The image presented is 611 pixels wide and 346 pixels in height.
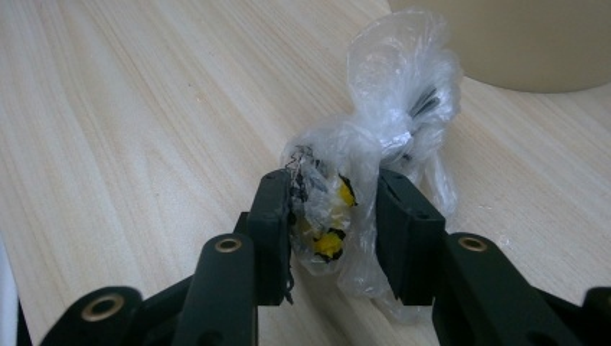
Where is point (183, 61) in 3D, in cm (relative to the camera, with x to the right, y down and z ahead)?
(-6.2, -5.8, 16.0)

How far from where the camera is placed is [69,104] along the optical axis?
15.1 centimetres

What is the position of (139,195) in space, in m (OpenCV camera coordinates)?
(-0.069, 0.009, 0.130)

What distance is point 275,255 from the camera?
0.07 meters

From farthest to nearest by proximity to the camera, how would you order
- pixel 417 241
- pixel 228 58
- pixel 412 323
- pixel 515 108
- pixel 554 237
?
1. pixel 228 58
2. pixel 515 108
3. pixel 554 237
4. pixel 412 323
5. pixel 417 241

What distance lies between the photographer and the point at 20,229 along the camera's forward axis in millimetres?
125

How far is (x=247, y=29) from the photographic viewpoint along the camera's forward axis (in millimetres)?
168

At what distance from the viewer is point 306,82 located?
0.15 metres

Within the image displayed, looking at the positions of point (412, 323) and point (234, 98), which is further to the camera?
point (234, 98)

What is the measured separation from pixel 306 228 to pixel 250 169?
0.05m

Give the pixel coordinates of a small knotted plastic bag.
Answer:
(373, 144)

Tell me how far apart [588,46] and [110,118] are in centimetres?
20.3

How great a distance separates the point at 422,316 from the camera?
0.299 feet

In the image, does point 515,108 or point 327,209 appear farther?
point 515,108

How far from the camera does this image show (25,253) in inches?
4.77

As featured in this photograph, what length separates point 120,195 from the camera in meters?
0.13

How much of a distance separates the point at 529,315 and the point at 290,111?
0.380 feet

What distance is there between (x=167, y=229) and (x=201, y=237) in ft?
0.05
